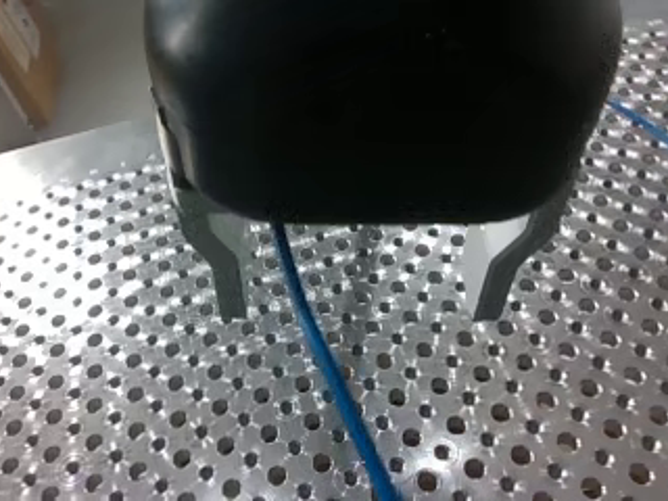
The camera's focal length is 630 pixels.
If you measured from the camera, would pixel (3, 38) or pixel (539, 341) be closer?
Closer: pixel (539, 341)
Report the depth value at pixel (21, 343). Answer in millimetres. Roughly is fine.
Around 334 mm.
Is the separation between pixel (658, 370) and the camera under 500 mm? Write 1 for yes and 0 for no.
1
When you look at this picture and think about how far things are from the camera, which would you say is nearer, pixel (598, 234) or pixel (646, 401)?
Pixel (646, 401) is nearer.
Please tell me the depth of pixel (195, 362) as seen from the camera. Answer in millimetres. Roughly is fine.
It's 317 mm away.
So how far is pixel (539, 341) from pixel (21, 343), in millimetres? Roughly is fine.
It's about 265 mm.
